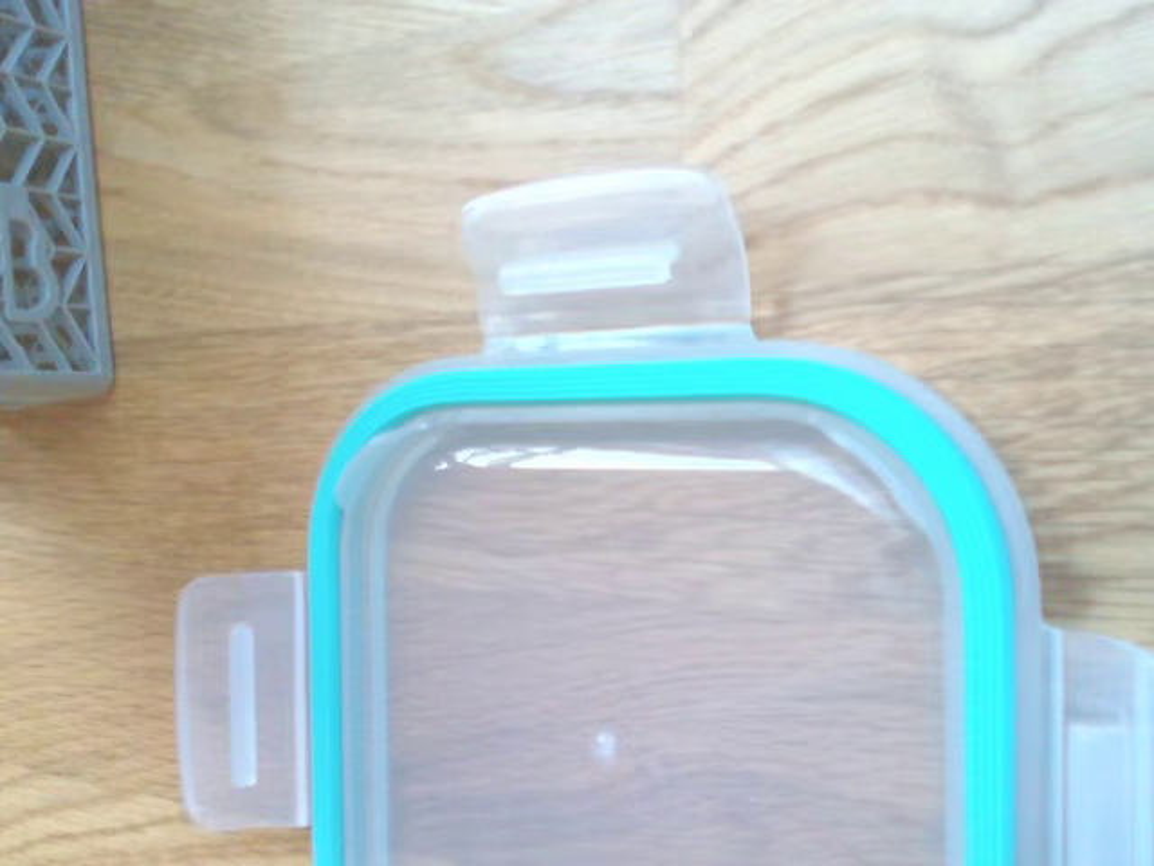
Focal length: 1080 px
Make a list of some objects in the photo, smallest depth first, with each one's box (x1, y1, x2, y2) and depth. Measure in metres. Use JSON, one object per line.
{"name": "clear plastic container lid", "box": [177, 171, 1154, 866], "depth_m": 0.180}
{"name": "gray plastic basket", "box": [0, 0, 114, 408], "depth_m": 0.234}

